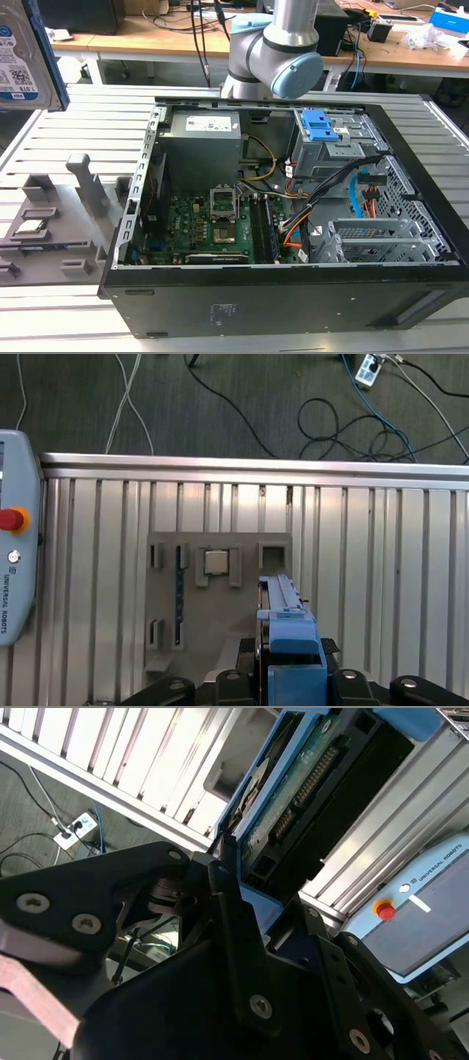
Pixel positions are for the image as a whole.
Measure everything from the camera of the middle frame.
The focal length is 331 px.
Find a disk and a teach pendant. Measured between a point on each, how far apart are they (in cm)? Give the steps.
Disk: at (290, 633), depth ≈ 12.5 cm
Teach pendant: at (16, 540), depth ≈ 44.4 cm
Difference across the image ≈ 34.7 cm
Depth difference = 44.4 - 12.5 = 31.9 cm
Distance = √(difference across the image² + depth difference²) = √(34.7² + 31.9²) = 47.1 cm
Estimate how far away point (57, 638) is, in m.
0.47
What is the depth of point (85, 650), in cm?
47.5
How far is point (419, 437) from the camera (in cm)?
133.4
